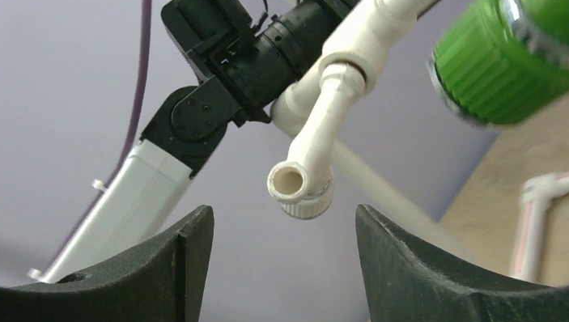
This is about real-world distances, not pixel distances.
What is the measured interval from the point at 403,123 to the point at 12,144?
0.688 metres

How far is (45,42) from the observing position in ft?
1.922

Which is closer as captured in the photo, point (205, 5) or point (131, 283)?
point (131, 283)

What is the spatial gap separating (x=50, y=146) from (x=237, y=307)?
0.424m

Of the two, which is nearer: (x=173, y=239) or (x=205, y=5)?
(x=173, y=239)

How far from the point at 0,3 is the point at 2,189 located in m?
0.301

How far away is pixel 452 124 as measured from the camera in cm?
70.4

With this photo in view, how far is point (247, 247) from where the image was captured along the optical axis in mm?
632

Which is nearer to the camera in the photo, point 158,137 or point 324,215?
point 158,137

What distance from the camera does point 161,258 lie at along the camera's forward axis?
0.291 feet

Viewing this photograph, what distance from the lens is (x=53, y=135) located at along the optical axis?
587 mm

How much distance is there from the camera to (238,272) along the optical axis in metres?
0.630

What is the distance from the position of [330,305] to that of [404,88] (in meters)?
0.442

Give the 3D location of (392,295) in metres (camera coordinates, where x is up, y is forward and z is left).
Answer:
(-0.038, 0.096, -0.030)

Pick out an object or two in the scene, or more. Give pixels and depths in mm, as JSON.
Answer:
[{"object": "green knob", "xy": [521, 49], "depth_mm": 93}]

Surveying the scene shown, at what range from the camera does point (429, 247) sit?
97 mm

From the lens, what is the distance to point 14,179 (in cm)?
57.7

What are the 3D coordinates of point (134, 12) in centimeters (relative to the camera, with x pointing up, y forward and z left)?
(25.4, 61.2, 25.7)
